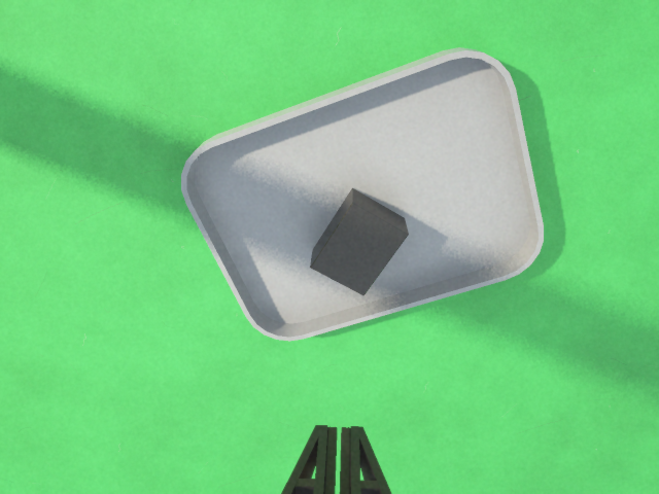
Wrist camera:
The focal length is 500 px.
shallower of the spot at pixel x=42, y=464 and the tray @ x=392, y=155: the tray @ x=392, y=155
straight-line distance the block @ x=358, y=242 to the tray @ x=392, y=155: 2 inches
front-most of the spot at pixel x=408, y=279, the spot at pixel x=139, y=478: the spot at pixel x=408, y=279
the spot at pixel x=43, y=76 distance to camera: 11 inches
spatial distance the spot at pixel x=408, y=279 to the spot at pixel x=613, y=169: 5 inches
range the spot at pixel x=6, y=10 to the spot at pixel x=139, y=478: 14 inches
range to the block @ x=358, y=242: 11 inches
